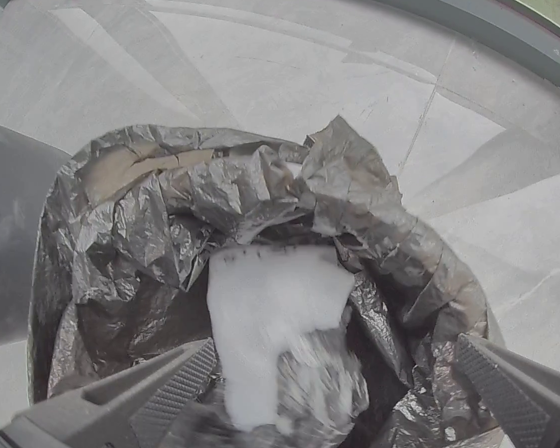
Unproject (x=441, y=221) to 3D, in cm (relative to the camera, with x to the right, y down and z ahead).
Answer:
(20.4, -0.2, 28.8)

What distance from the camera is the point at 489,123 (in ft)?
0.90

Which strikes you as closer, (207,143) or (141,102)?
(207,143)

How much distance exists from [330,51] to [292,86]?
84mm

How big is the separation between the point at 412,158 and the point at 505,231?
16.6cm

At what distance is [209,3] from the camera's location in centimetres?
40.9

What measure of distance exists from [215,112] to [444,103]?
34.1 cm

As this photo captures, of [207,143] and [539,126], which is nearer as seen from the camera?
[207,143]

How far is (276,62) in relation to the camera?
361mm

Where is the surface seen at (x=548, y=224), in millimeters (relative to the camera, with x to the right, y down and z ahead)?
(376, 6, 244)

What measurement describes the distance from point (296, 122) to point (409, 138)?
158 millimetres

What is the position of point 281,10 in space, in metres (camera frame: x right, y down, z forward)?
(-0.014, -0.369, 0.369)

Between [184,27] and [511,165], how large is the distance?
0.61 m

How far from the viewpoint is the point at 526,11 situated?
0.21 metres

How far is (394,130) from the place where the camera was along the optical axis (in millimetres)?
311

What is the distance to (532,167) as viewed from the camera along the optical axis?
0.831 ft

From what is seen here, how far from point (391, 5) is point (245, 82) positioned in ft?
0.92

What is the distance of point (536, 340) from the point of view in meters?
0.24

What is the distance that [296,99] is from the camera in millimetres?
348

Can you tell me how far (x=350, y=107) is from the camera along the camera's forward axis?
328 millimetres

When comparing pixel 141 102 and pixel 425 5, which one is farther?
pixel 141 102
